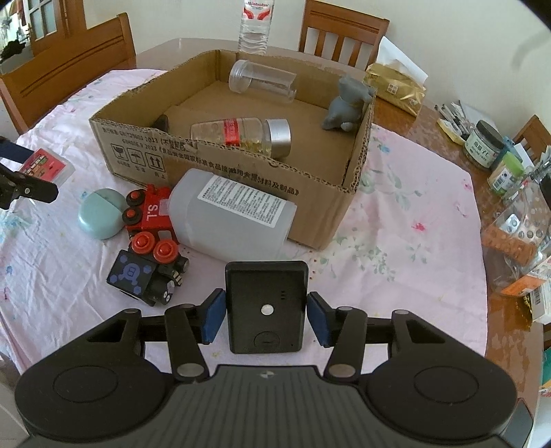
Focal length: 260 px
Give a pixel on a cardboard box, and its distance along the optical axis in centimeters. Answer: (x=241, y=174), 17.9 centimeters
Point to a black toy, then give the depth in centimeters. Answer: (x=145, y=272), 16.7 centimeters
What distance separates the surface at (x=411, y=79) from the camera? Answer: 37.4 centimeters
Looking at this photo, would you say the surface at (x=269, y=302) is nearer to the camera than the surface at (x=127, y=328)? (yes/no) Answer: No
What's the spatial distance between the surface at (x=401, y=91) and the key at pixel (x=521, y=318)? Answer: I can't tell, because I don't see any key.
